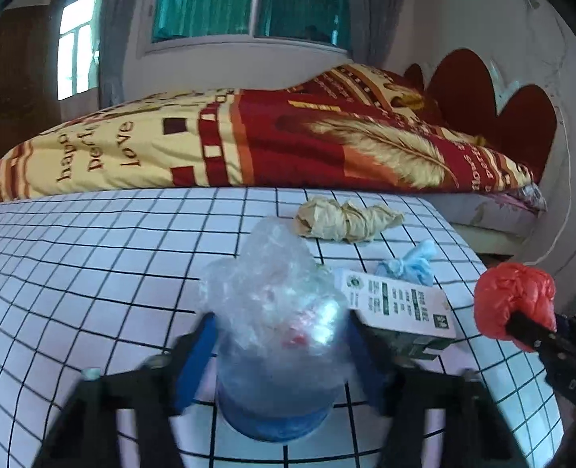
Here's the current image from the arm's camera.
Q: So how far away from us is the blue cup near 274,418 in this picture? I need it in millimetres.
A: 89
Q: Is pixel 267,81 less than 2000mm out from the lens? (Y/N)
A: Y
Q: What's the camera depth reading for the bed near 245,147? I need it in millimetres.
A: 385
Q: What is the distance between the camera and pixel 190,175? I need it in millimetres.
A: 381
Q: Which object has the greater depth, pixel 185,269 or pixel 437,198?
A: pixel 437,198
Q: In the actual world, pixel 190,175 is how far from the blue cup near 274,418? I need it in millimetres.
A: 380
